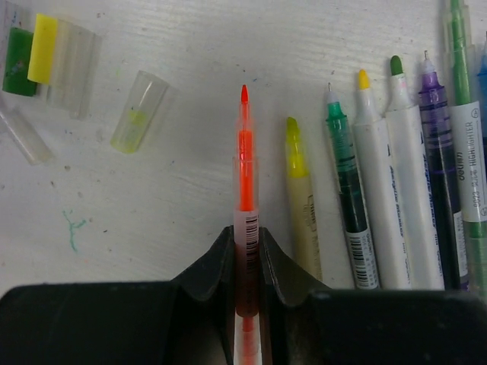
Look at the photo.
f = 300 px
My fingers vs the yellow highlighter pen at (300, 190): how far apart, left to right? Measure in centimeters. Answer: right: 2.4
